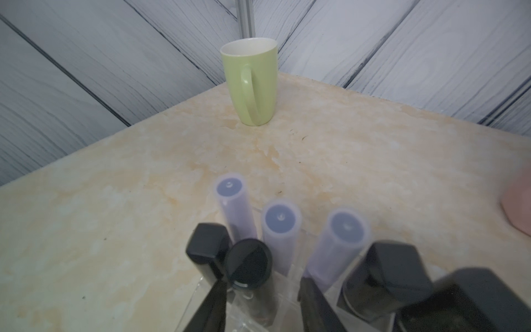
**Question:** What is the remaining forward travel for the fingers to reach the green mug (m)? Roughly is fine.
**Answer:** 0.20 metres.

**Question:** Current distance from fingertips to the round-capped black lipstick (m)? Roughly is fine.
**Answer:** 0.02 metres.

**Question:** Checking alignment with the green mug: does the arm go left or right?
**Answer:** Left.

